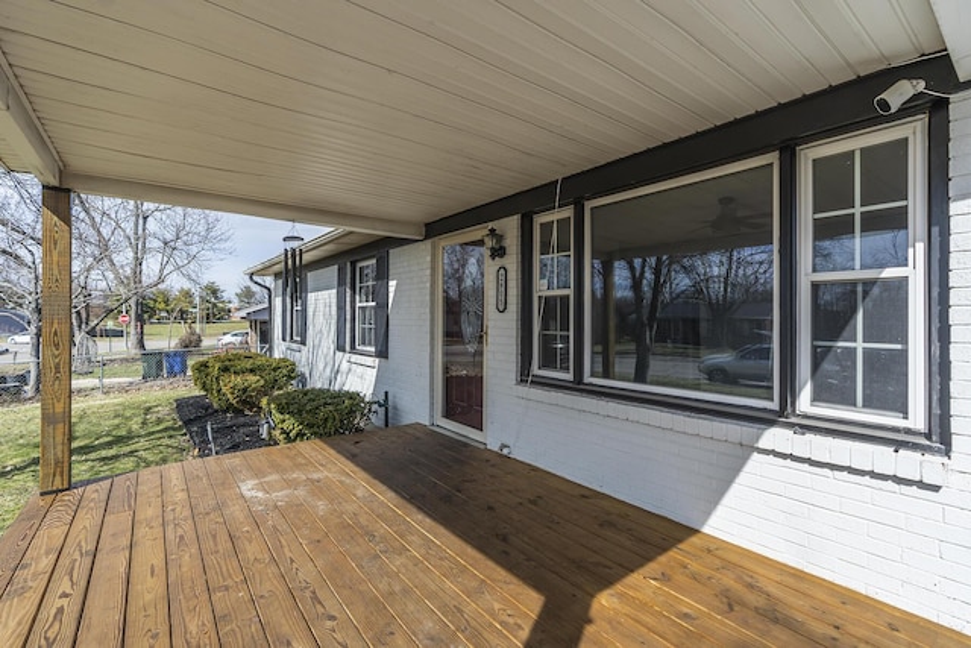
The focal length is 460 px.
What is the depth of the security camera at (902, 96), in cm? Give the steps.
Edge pixels: (877, 111), (921, 79)
Physical span ≈ 22.3 cm
Apparent span = √((921 − 877)² + (111 − 79)²) = 54 px
Depth = focal length × physical span / apparent span = 460 × 22.3 / 54 = 190.0 cm
